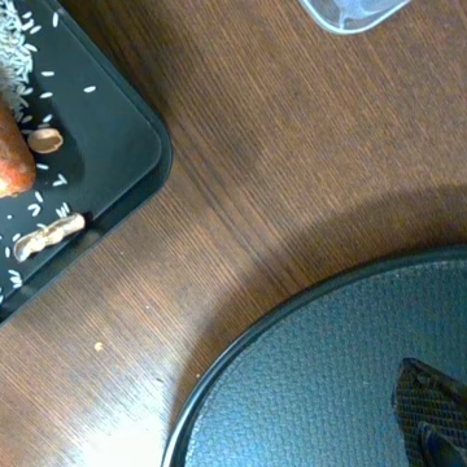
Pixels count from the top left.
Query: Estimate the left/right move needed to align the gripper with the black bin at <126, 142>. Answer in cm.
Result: left: 3.7 cm
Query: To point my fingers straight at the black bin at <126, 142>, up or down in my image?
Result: up
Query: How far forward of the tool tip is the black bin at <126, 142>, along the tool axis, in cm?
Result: approximately 16.6 cm
